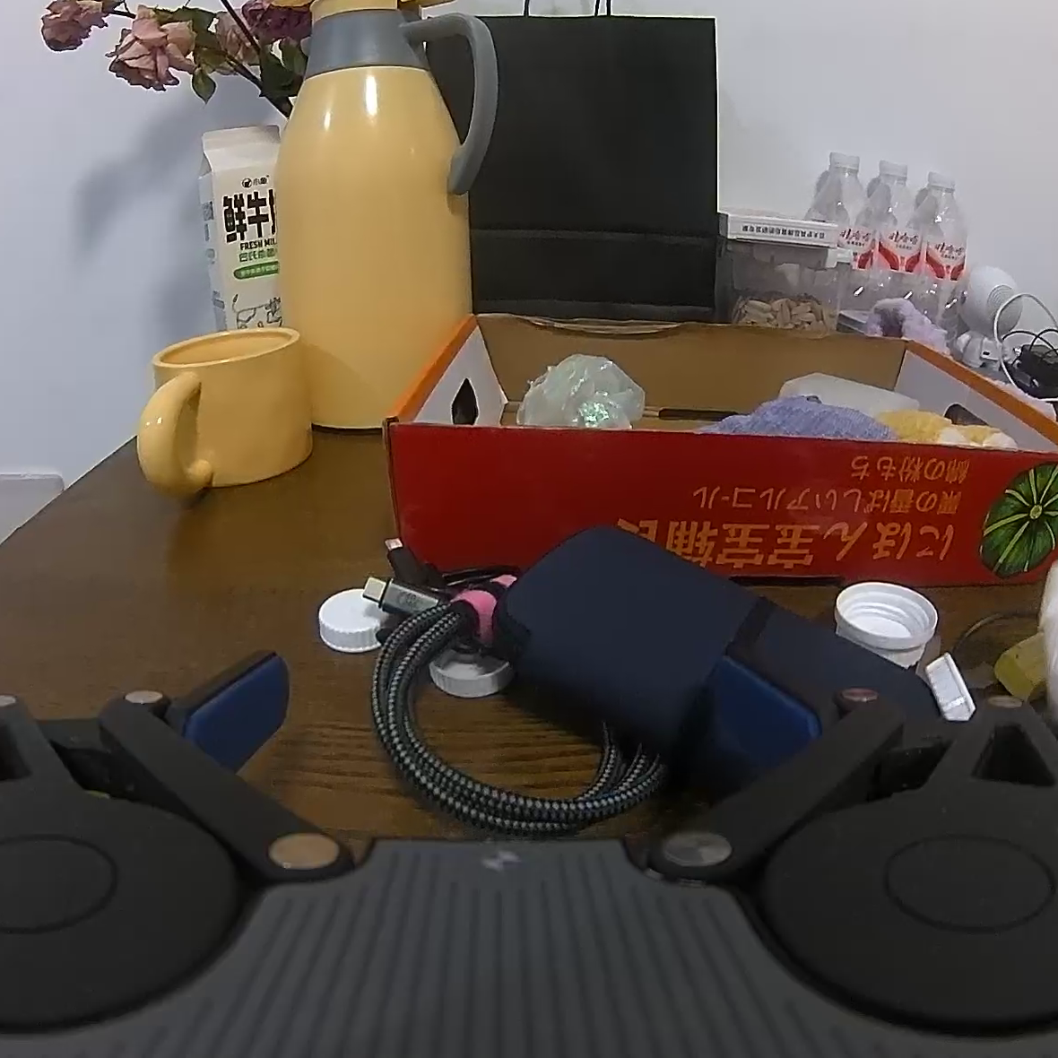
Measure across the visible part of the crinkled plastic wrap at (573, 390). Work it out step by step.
Physical span ≈ 6.7 cm
Opposite edges: (526, 389), (644, 393)
Apparent span = √((644 - 526)² + (393 - 389)²) = 118 px
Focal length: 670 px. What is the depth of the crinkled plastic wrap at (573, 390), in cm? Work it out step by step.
Depth = focal length × physical span / apparent span = 670 × 6.7 / 118 = 38.0 cm
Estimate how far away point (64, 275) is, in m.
0.676
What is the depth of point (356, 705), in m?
0.213
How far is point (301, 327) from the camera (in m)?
0.428
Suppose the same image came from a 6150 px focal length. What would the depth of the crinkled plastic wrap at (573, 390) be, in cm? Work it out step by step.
Depth = focal length × physical span / apparent span = 6150 × 6.7 / 118 = 349.2 cm
